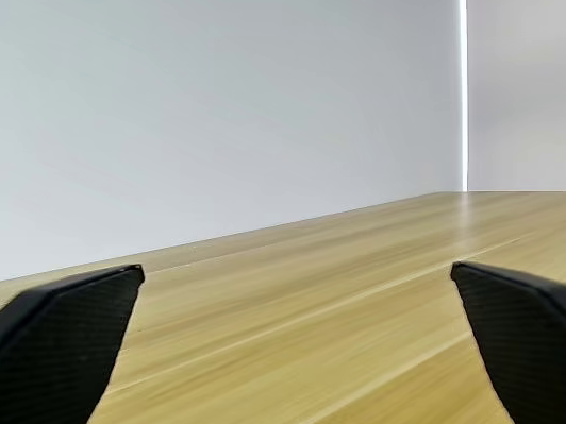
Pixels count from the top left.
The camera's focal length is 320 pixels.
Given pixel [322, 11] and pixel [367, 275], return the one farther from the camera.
Pixel [322, 11].
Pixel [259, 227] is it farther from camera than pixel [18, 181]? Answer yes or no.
Yes.
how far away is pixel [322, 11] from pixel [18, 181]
66.7 centimeters.
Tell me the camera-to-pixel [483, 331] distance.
7.7 centimeters.
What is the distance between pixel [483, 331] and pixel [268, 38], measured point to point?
71.2 centimeters.
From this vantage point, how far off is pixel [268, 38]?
67.6 centimeters.
